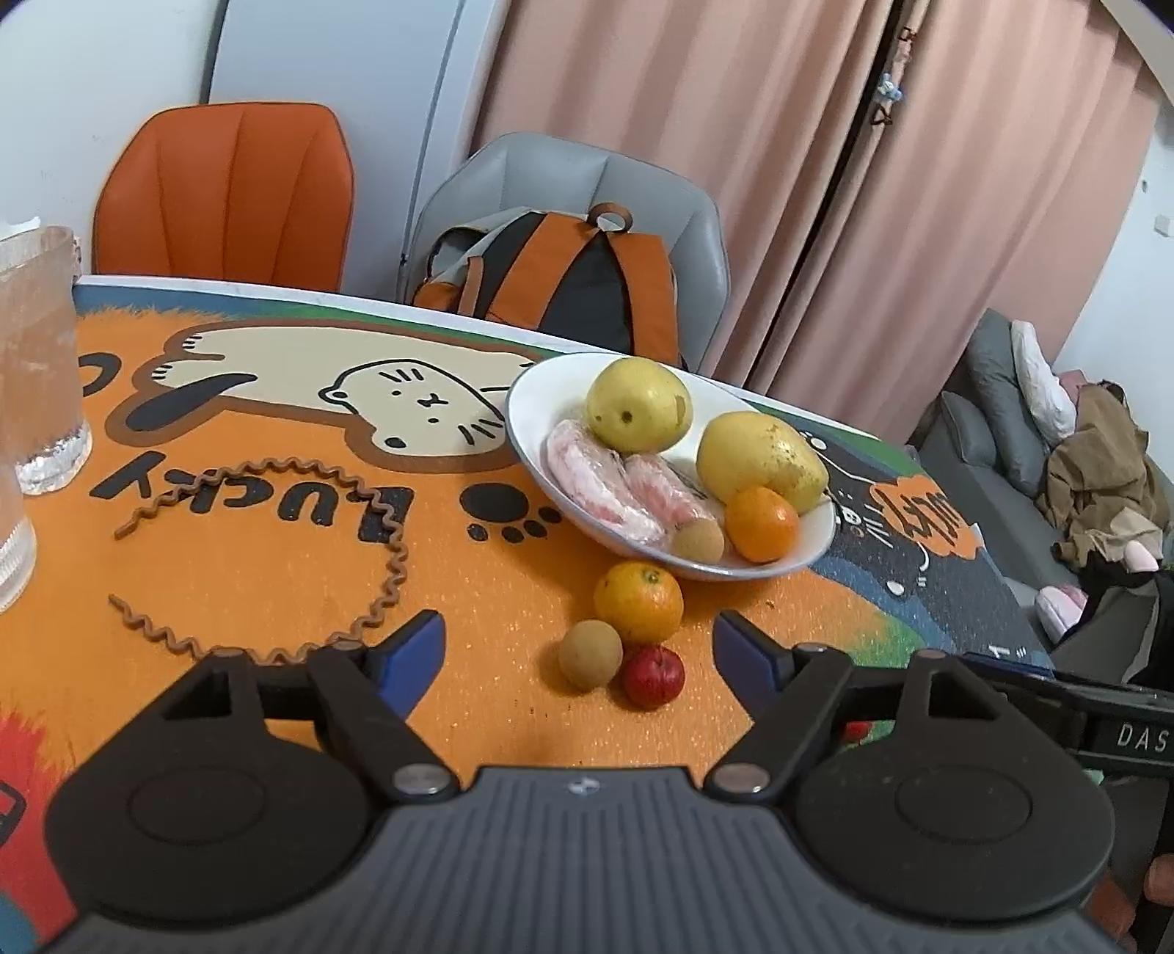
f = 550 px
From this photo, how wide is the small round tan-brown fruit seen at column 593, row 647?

28 mm

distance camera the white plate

334 mm

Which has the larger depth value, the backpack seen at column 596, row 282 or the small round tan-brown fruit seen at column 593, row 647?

the backpack

